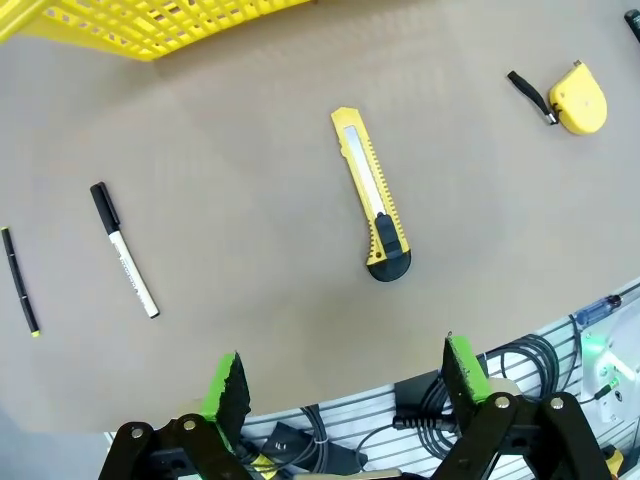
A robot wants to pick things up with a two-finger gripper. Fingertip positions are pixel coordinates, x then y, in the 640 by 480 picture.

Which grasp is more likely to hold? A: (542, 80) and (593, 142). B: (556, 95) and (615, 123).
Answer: A

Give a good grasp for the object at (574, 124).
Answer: [[541, 80], [598, 137]]

